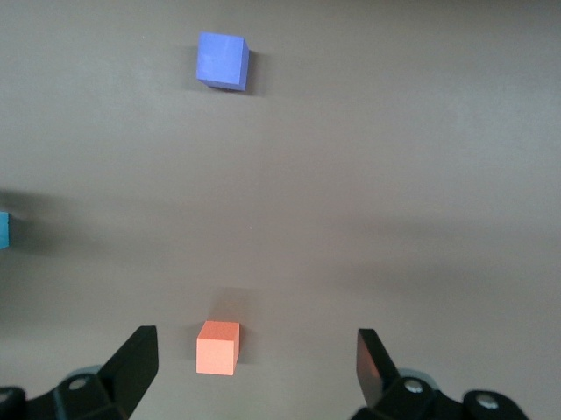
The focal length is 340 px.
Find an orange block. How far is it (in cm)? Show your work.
Location: (217, 347)
Endpoints: (216, 374), (219, 321)
Apparent size = sqrt((219 - 216)**2 + (374 - 321)**2) = 53 px
Real size ~ 8.4 cm
Depth = focal length * real size / apparent size = 340 * 8.4 / 53 = 53.9 cm
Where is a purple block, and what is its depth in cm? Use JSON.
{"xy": [221, 60], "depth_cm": 45.2}
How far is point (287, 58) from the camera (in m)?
0.505
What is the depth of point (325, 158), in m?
0.535
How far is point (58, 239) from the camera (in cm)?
57.0
